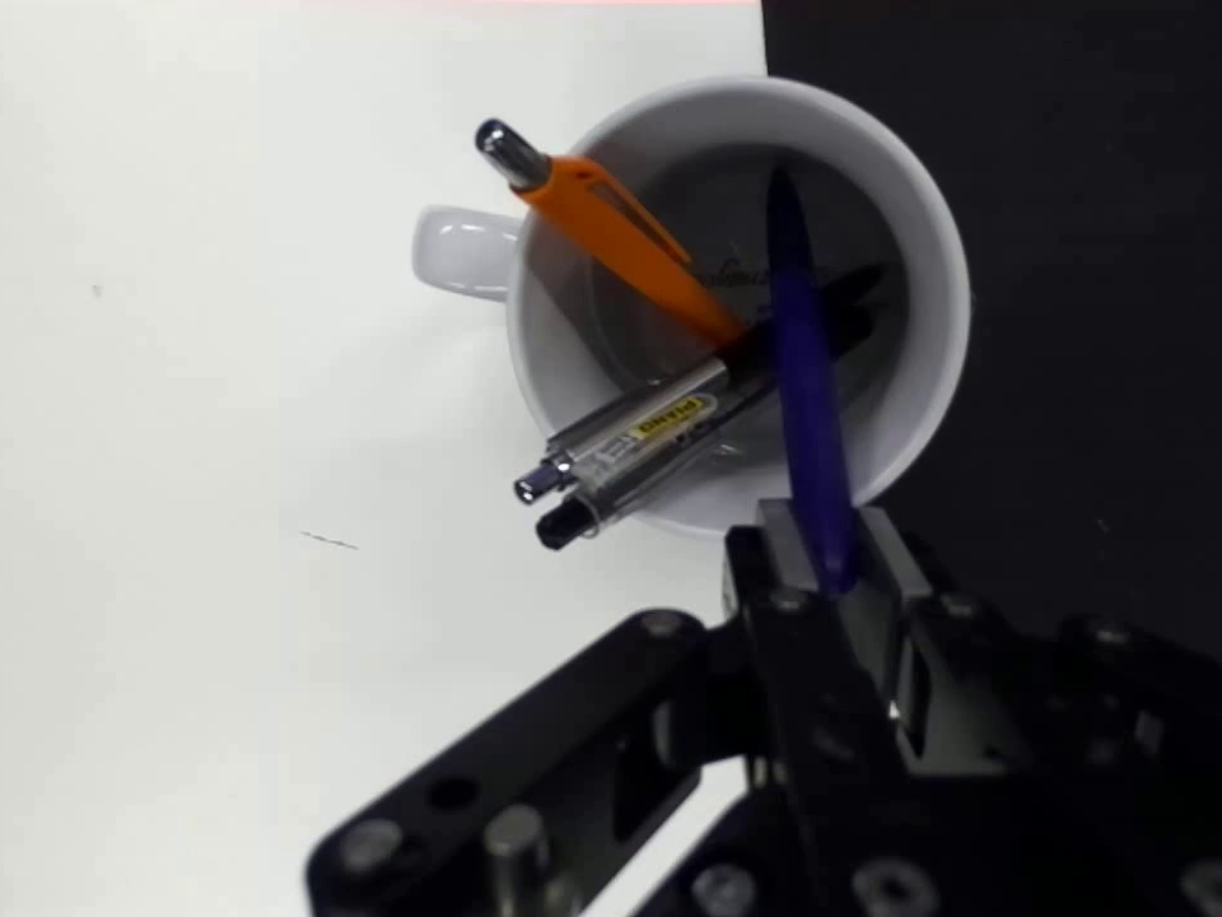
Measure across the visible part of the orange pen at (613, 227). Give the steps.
Real size ≈ 1.4 cm
Edges: (592, 254), (636, 198)
Apparent size = √((636 - 592)² + (254 - 198)²) = 71 px
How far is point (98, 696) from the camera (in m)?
0.328
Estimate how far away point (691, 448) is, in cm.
17.8
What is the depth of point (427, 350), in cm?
28.0
